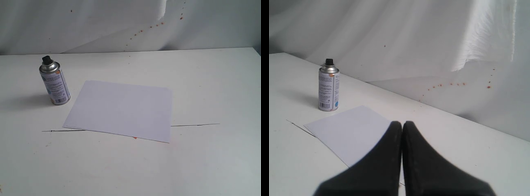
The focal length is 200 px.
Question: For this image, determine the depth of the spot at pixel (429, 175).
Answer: 62 mm

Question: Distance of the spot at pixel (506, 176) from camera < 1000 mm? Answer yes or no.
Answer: yes

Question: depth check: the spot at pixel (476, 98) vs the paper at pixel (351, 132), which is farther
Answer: the spot at pixel (476, 98)

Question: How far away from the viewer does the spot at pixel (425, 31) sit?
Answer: 680 mm

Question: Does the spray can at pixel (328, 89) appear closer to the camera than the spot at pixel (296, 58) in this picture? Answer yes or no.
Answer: yes

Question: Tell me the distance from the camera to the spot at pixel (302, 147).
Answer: 474 mm

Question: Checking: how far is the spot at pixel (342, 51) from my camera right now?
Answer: 903 mm

